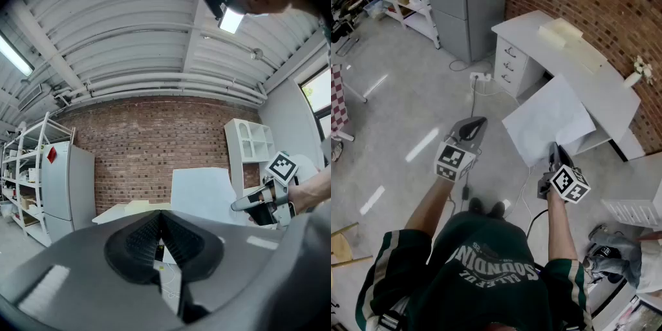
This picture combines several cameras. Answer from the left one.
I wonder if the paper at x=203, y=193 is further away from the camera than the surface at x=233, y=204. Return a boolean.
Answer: True
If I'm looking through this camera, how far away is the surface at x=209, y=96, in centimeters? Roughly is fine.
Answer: About 159cm.
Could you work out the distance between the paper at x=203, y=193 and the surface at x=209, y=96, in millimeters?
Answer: About 2085mm.
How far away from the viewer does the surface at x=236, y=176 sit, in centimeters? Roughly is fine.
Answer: About 130cm.
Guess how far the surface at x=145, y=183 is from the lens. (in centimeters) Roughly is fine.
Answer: About 138cm.
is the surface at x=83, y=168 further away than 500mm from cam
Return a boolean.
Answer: True
